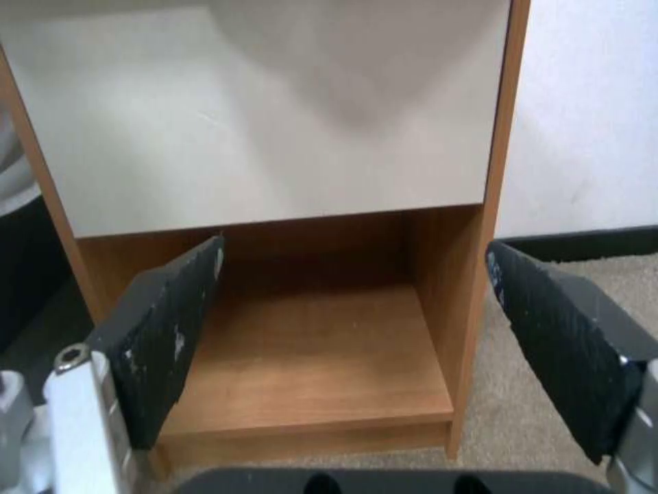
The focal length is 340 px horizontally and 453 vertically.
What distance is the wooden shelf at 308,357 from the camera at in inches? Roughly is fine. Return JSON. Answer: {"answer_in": 20}
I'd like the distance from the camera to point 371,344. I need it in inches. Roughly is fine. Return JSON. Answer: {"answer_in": 20}
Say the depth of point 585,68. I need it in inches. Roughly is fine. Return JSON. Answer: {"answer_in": 21}
